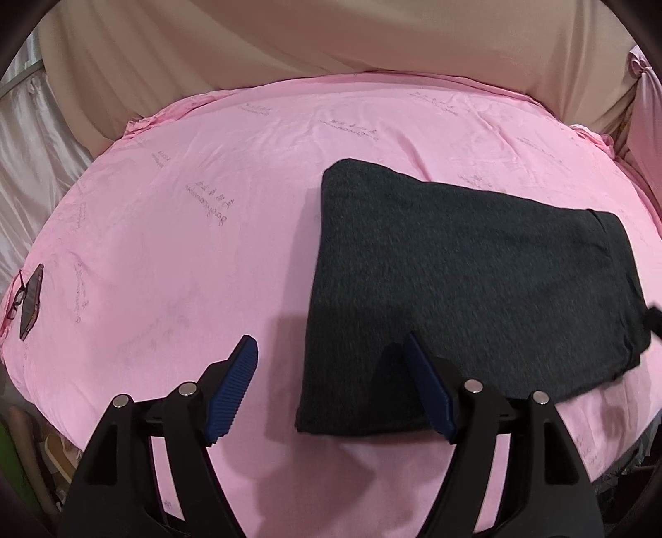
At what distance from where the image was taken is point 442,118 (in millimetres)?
335

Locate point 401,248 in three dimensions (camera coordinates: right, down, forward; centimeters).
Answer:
(4.6, -1.3, 15.8)

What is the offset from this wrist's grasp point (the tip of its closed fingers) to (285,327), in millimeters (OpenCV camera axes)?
(-29, 4, 34)

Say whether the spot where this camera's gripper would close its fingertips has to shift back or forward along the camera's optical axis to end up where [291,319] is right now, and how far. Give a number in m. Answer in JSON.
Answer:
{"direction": "forward", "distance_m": 0.037}

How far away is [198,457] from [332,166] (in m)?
0.221

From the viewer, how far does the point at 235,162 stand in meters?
0.293

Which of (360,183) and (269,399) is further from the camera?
(360,183)

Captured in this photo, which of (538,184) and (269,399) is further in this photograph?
(538,184)

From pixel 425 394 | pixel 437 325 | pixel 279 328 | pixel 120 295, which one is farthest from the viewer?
pixel 120 295

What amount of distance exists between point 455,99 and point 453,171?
27.5 centimetres

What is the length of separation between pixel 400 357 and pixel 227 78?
0.613 meters

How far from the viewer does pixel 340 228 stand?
169 millimetres

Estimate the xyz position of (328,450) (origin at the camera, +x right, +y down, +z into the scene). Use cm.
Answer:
(-0.1, 10.2, 11.7)

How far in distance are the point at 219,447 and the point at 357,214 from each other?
18.2 centimetres

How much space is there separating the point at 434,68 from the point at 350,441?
1.953 ft

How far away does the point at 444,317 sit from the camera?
0.128 m

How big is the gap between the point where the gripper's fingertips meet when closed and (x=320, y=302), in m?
0.019

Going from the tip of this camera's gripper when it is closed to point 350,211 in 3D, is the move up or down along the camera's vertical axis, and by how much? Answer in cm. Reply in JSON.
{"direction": "up", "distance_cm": 7.6}

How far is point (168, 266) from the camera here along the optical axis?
8.02 inches

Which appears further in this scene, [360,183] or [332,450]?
[360,183]

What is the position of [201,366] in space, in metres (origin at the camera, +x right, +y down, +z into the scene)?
(-0.088, 0.067, 0.150)

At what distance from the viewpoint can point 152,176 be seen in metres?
0.315

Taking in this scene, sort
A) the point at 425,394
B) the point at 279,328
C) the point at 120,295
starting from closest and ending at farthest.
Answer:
the point at 425,394
the point at 279,328
the point at 120,295

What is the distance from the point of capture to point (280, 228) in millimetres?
215

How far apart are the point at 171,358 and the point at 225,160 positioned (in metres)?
0.259

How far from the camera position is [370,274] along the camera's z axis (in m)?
0.147

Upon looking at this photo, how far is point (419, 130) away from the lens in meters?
0.309
